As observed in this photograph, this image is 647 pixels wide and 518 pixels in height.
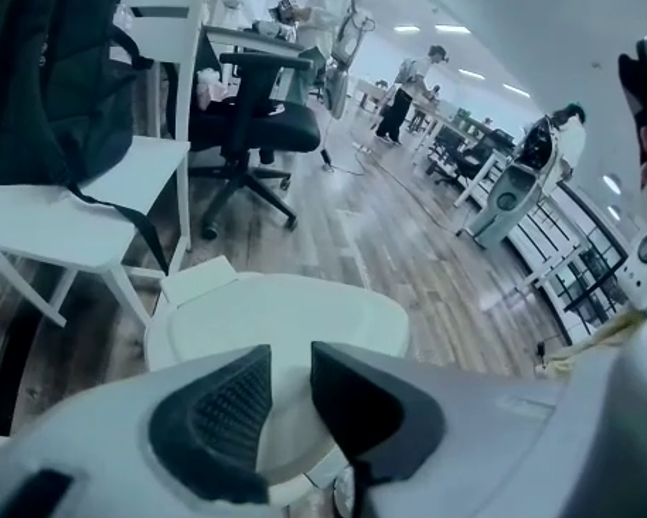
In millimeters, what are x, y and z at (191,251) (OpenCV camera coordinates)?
(-481, -23, 692)

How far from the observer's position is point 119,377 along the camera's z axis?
36.8 centimetres

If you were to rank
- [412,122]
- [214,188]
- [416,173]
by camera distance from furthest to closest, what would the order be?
[412,122]
[416,173]
[214,188]

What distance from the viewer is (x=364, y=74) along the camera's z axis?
11.951ft

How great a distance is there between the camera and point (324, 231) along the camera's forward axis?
1069mm

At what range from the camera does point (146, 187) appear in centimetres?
27.9

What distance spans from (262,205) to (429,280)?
0.97 m

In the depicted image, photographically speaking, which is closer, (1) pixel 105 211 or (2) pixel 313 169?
(1) pixel 105 211

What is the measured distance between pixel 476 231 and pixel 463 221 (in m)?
0.22

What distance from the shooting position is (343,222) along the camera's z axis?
118.0 cm

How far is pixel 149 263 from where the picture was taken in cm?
57.8

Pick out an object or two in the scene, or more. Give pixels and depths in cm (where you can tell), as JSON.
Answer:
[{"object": "lid", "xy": [279, 316]}, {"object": "black office chair", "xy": [248, 125], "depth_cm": 51.9}, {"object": "black backpack", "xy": [51, 53]}]

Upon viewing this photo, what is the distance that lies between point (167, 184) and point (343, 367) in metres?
1.15

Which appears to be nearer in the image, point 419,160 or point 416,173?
point 416,173

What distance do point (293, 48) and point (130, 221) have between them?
1.08 meters

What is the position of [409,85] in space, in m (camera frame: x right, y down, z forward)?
(1.341, -2.417, 2.484)

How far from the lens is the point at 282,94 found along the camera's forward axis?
2.967 ft

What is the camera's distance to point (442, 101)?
2.46m
